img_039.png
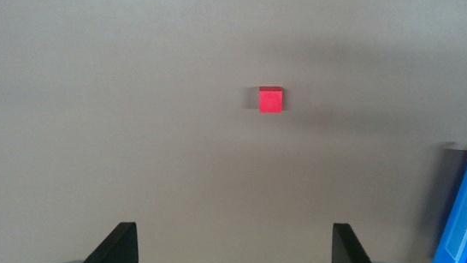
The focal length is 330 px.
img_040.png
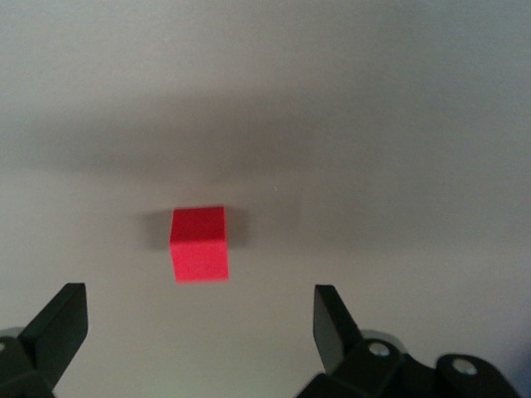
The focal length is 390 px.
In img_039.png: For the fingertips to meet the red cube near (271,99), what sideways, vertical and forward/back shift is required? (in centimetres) right by 3.3 / up by 6.1 / forward by 36.3
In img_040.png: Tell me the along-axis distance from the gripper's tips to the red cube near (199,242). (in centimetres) 6.5
